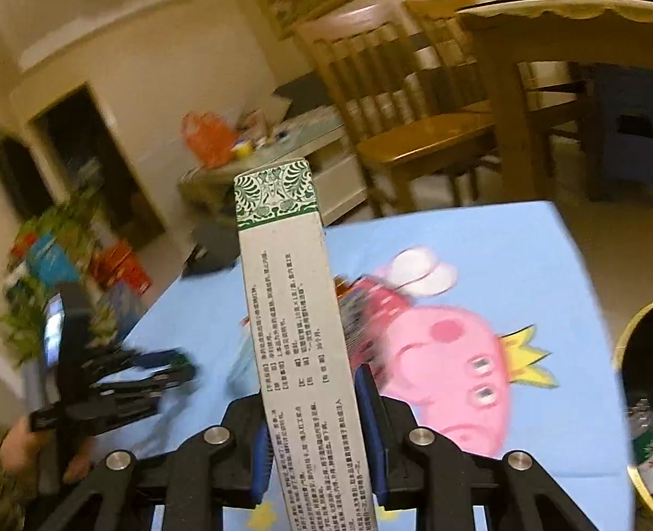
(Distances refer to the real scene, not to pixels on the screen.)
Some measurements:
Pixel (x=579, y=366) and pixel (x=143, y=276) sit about 221 cm from each other.
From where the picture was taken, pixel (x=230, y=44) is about 299 cm away.
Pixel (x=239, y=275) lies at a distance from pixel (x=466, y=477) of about 48 cm.
